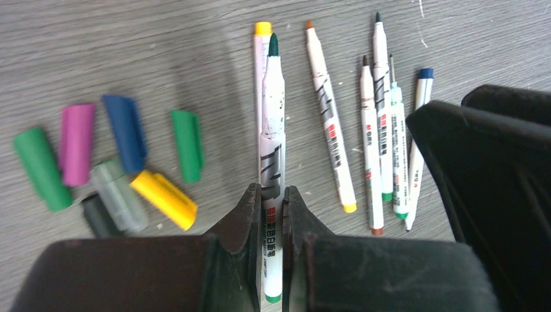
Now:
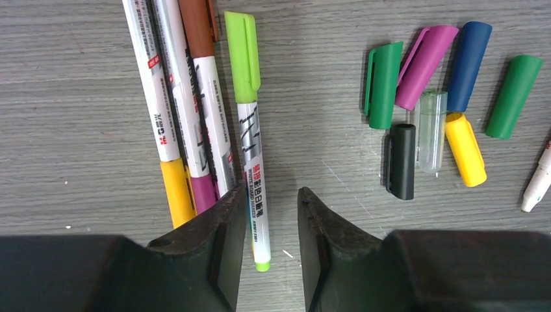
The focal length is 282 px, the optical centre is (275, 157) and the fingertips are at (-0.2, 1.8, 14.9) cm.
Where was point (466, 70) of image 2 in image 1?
[120, 137]
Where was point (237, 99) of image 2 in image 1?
out of view
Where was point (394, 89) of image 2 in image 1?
[55, 170]
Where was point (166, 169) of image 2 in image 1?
out of view
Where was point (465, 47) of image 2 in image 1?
[109, 117]
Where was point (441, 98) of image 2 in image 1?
[105, 166]
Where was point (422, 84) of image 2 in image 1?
[82, 160]
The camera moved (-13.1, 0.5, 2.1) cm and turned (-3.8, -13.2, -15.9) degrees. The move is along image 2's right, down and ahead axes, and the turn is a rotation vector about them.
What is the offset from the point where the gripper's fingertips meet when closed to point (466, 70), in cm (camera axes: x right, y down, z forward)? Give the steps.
Same point in image 1: (120, 137)
Lens distortion: small
Corrected for the turn = (120, 137) rotated by (3.8, 13.2, 15.9) degrees = (207, 91)
Parallax in x = 207 − 466 = -259 px
Pixels from centre = 207 − 275 = -68 px
Depth = (focal length × move right − pixels from centre × move ahead) ÷ parallax = (282 × (-13.1) − (-68) × 2.1) ÷ (-259) = (-3694.2 − (-142.8)) ÷ (-259) = -3551.4 ÷ (-259) = 13.7 cm
Right of the camera = (x − centre x) × depth ÷ focal length = (466 − 275) × 13.7 ÷ 282 = 9.3 cm
Down from the camera = (y − centre y) × depth ÷ focal length = (70 − 157) × 13.7 ÷ 282 = -4.2 cm
Offset = (right, down, depth) − fingertips = (9.3, -4.2, 13.7) − (-0.2, 1.8, 14.9) = (9.5, -6.0, -1.2) cm
Is that point where the fingertips would close? no
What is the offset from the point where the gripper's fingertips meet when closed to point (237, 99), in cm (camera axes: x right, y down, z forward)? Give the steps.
Same point in image 1: out of view, so can't triangulate
Depth ≈ 13.4 cm
Right of the camera = (x − centre x) × depth ÷ focal length = (237 − 275) × 13.4 ÷ 282 = -1.8 cm
Down from the camera = (y − centre y) × depth ÷ focal length = (99 − 157) × 13.4 ÷ 282 = -2.8 cm
Offset = (right, down, depth) − fingertips = (-1.8, -2.8, 13.4) − (-0.2, 1.8, 14.9) = (-1.6, -4.6, -1.5) cm
Is that point where the fingertips would close? no
